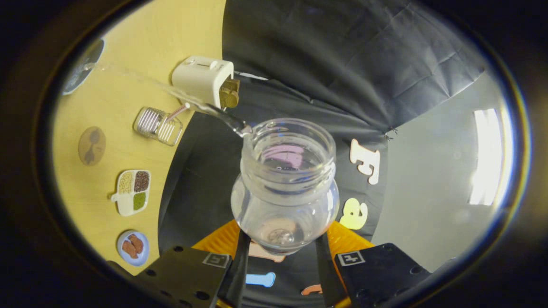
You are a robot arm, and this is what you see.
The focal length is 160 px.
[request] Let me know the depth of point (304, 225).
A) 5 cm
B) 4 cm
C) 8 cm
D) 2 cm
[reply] C
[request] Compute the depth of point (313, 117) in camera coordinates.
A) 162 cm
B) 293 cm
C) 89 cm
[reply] C
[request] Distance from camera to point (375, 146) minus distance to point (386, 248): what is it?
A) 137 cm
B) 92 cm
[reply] B
